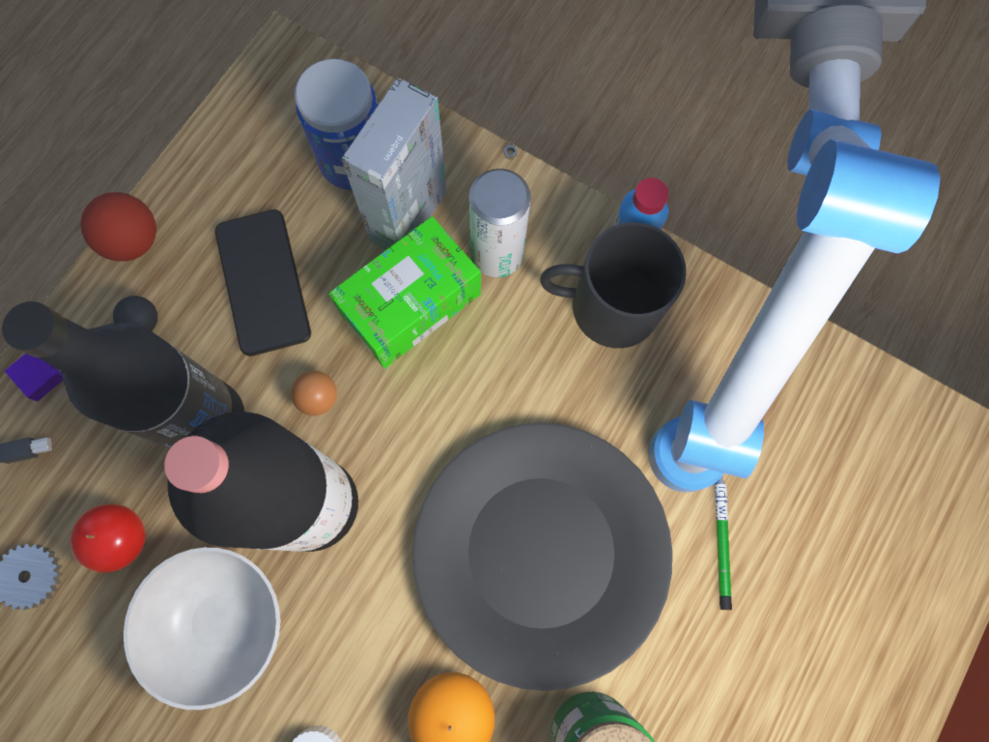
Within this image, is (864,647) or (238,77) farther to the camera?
(238,77)

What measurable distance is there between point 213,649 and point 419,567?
197 millimetres

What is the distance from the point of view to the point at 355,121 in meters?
0.69

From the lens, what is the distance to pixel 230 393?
716 mm

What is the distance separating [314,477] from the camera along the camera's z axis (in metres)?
0.54

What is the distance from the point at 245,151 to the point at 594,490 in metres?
0.50

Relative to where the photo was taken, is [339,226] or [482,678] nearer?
[482,678]

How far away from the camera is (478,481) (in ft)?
2.39

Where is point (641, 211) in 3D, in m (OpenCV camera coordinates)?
(0.133, -0.144, 0.700)

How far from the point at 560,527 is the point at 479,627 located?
11.6 cm

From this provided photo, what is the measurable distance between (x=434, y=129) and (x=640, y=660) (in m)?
0.51

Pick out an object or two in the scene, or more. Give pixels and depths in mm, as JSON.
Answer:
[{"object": "bottle", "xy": [258, 487], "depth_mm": 470}, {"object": "box", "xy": [398, 164], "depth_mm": 641}]

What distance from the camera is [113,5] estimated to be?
159.9 centimetres

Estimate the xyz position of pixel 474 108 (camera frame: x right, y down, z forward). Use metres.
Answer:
(-0.040, -0.525, 1.555)

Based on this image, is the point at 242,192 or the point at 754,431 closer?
the point at 754,431

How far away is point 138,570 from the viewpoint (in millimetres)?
713

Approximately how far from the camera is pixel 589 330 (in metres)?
0.76

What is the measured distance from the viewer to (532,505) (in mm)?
729
